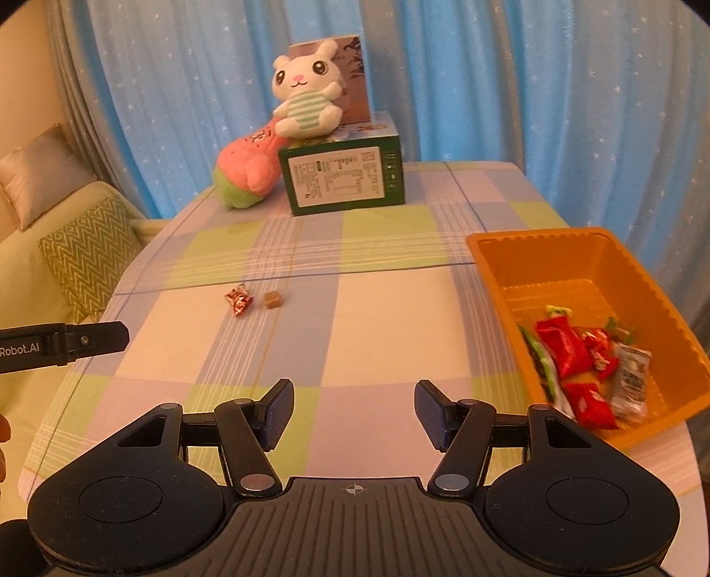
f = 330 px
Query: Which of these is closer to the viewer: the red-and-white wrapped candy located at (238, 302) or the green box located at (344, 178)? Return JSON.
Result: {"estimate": "red-and-white wrapped candy"}
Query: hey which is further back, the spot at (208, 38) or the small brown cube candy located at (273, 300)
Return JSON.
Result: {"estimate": "spot at (208, 38)"}
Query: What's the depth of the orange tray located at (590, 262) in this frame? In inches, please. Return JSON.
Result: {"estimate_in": 14.1}
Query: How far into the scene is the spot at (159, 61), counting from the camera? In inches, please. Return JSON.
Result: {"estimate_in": 30.4}
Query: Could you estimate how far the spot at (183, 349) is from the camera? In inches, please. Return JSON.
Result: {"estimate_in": 15.1}
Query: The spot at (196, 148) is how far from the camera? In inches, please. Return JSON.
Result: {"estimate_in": 40.1}
